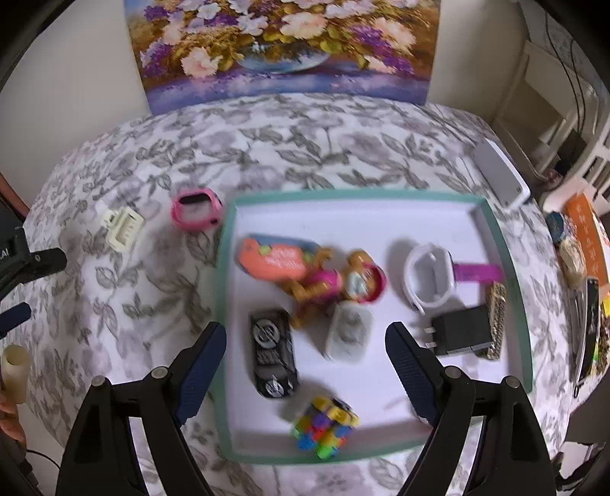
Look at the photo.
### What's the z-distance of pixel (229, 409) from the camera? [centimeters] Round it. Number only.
15

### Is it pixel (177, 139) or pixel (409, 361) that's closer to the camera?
pixel (409, 361)

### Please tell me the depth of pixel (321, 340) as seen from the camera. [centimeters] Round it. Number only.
18

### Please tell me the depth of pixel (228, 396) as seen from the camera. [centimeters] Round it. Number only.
16

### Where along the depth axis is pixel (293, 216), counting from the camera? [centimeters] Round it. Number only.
23

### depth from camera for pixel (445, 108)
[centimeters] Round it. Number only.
35

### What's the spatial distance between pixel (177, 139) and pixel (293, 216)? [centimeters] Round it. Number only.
27

